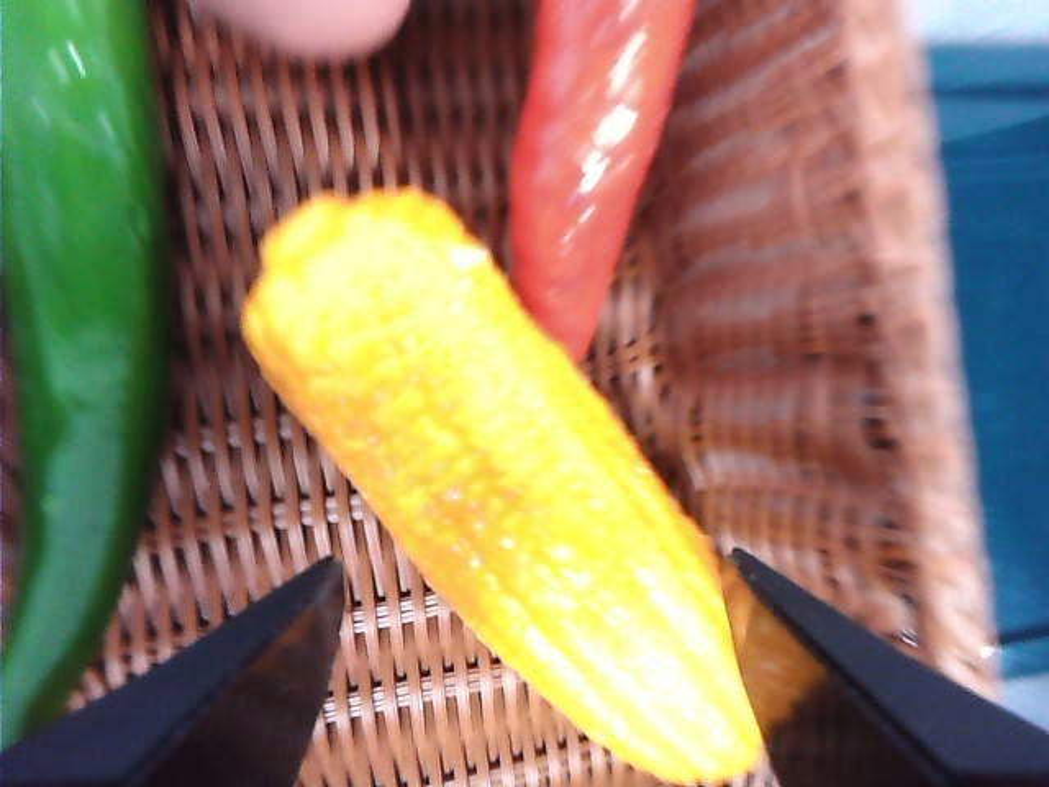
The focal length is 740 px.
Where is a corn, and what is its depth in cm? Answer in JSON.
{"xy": [490, 541], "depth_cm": 12.7}
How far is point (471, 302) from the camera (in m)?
0.12
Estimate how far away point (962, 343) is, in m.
0.20
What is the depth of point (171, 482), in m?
0.16
